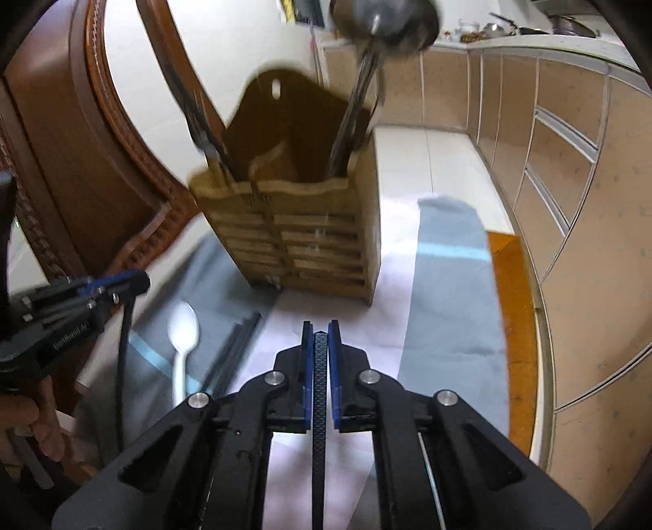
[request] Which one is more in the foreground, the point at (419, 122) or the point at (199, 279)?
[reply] the point at (199, 279)
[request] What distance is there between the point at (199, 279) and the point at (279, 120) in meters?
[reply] roughly 0.216 meters
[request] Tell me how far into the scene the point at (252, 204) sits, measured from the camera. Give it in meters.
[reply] roughly 0.174 meters
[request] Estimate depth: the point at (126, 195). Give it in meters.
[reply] roughly 0.201 meters
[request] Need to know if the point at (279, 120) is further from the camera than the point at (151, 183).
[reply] no
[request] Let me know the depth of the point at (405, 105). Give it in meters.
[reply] roughly 1.654 meters
